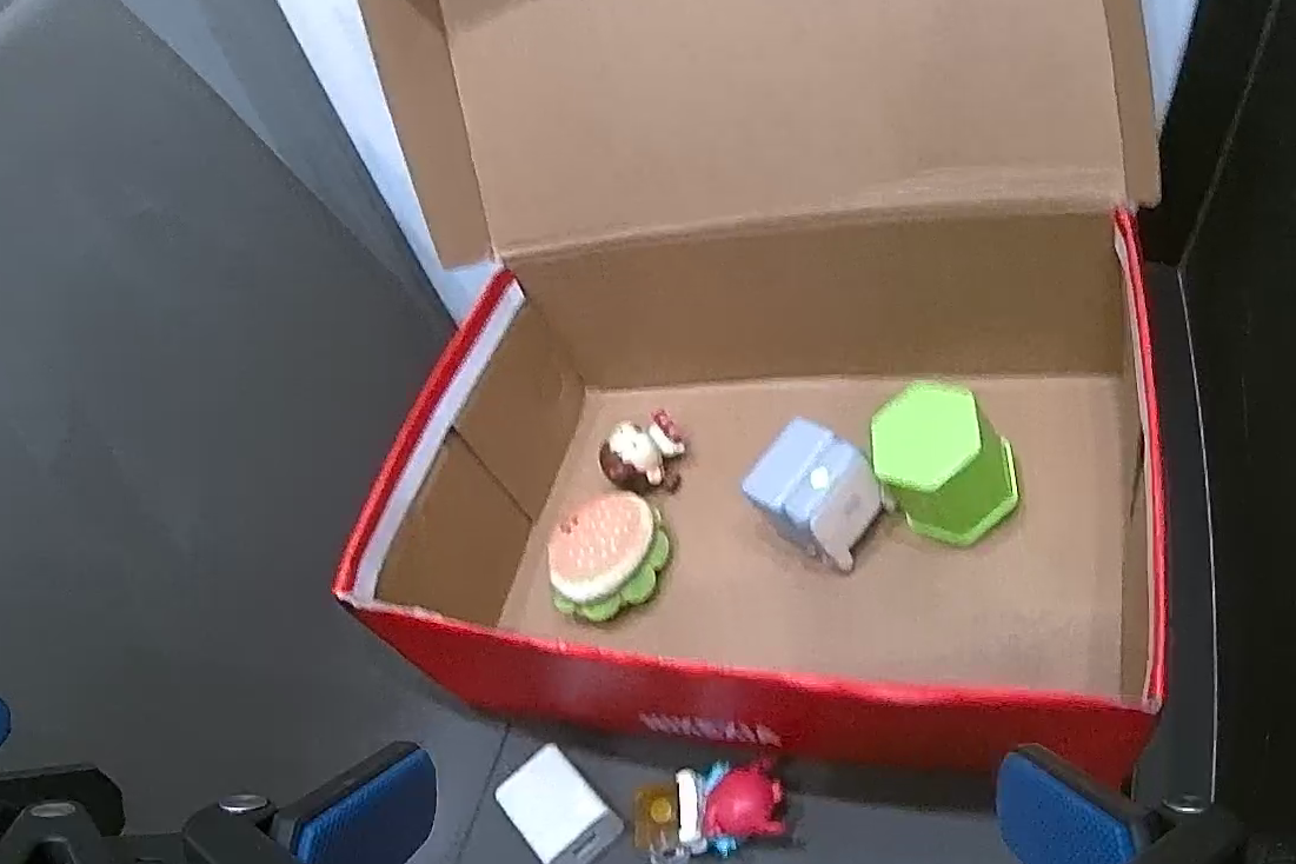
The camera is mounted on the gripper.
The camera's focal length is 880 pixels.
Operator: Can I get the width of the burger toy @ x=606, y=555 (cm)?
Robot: about 5.9 cm
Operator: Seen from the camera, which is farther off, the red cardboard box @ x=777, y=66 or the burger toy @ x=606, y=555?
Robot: the burger toy
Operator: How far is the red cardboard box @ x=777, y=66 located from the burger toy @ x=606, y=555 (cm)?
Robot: about 23.2 cm
